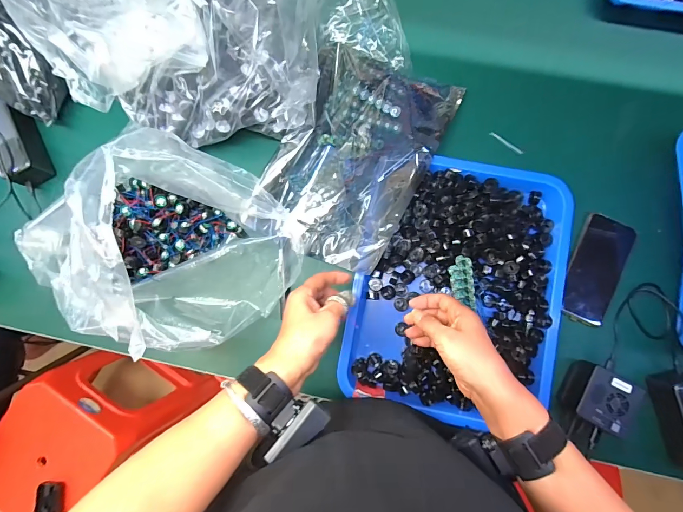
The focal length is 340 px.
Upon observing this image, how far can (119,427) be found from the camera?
849 mm

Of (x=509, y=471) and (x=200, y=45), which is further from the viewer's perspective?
(x=200, y=45)

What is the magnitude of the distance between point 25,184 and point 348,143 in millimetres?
535

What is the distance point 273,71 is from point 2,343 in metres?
0.969

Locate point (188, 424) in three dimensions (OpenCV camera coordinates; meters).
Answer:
(-0.135, 0.149, 0.298)

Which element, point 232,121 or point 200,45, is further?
point 232,121

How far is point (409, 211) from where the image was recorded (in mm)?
520

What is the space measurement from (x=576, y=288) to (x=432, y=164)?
0.295m

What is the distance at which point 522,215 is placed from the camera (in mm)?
515

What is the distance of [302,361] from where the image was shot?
336 mm

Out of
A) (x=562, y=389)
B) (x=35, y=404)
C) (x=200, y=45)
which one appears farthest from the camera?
(x=35, y=404)

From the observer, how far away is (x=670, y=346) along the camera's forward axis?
497 mm

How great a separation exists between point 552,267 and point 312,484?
17.70 inches

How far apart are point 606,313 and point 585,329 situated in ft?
0.133

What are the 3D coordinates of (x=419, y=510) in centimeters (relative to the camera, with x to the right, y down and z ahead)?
(5.2, 16.9, 22.3)

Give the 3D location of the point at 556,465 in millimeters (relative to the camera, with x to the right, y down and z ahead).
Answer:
(188, 183, 295)

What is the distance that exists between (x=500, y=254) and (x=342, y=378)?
0.978ft

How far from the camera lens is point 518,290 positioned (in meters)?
0.505

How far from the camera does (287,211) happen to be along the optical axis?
1.763 ft

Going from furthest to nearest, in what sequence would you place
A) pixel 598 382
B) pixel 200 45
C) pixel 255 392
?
pixel 598 382, pixel 200 45, pixel 255 392

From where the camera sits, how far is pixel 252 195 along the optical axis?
50.1 centimetres

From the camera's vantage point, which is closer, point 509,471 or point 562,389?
point 509,471

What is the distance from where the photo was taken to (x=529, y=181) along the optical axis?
1.699 feet
